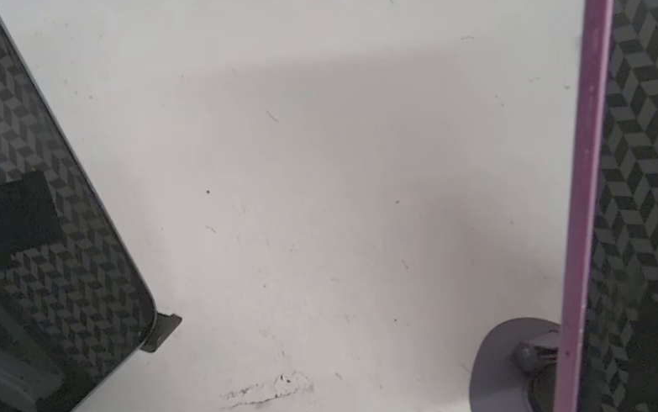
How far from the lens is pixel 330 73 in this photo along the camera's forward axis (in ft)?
1.273

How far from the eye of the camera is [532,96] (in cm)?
42.2

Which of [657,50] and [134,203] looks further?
[134,203]

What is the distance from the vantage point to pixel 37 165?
16.9cm

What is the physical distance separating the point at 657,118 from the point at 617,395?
78mm

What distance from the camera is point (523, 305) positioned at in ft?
0.993

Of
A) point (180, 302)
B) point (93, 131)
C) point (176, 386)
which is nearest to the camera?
point (176, 386)

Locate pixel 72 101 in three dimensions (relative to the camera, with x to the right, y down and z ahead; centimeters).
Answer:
(-14.5, -5.4, 31.9)

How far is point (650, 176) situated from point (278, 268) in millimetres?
152

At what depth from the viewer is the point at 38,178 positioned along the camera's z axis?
17.0 centimetres

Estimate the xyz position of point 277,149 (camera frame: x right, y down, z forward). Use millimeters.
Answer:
(-30, -27, 333)

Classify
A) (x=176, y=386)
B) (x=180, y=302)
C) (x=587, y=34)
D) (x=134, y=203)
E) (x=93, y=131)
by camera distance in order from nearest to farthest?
(x=587, y=34) → (x=176, y=386) → (x=180, y=302) → (x=134, y=203) → (x=93, y=131)

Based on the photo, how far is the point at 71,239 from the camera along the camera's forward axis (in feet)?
0.585

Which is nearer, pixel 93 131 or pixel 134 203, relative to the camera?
pixel 134 203

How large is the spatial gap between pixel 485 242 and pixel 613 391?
0.138 meters

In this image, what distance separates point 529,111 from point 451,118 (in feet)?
0.184

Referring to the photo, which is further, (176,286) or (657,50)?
(176,286)

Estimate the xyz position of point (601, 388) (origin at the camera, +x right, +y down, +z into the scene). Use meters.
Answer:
(0.084, 0.055, 0.188)

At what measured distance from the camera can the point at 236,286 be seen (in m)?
0.266

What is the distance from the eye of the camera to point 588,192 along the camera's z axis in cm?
17.4

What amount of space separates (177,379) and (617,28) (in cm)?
18.1

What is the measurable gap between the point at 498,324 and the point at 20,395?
0.221 meters

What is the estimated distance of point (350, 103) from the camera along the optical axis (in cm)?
37.5
